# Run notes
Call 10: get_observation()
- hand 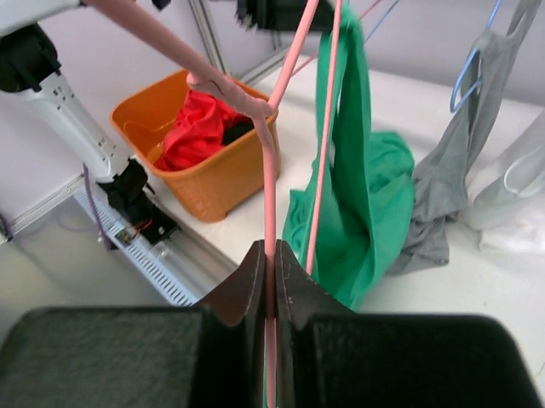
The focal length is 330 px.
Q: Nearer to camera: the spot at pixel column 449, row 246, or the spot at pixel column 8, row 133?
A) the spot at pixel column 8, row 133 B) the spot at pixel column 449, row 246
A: B
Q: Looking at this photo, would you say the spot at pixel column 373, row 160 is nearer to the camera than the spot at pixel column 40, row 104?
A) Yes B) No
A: B
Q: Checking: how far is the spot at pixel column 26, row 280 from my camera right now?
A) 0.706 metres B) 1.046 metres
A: A
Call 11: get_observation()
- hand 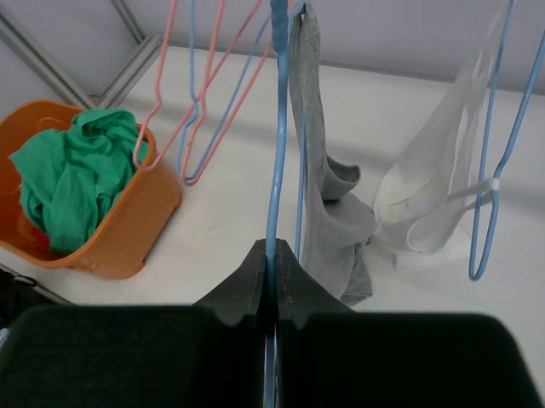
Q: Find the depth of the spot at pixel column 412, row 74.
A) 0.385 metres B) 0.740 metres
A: B
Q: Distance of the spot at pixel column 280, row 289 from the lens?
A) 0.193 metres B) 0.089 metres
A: B
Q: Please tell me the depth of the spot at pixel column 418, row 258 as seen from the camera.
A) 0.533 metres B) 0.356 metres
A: A
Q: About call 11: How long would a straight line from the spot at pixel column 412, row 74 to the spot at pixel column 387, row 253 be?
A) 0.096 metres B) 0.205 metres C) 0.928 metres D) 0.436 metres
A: D
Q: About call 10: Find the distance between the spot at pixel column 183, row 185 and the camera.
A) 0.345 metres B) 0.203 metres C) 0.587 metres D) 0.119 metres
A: C
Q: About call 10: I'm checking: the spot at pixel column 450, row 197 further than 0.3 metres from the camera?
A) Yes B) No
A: A
